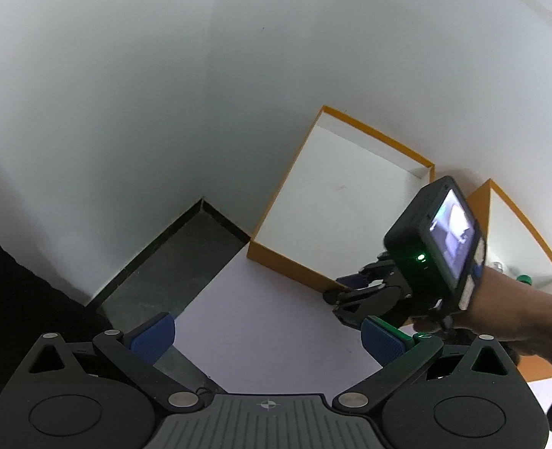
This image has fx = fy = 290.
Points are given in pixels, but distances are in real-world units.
The straight-line distance between the spot at x=184, y=296 and the spot at x=167, y=286 is 0.08 m.
From where the picture was taken, the spot at x=184, y=296 is about 0.99 m away.
In the comparison between the spot at x=394, y=285 and the spot at x=167, y=286, the closer to the camera is the spot at x=394, y=285.
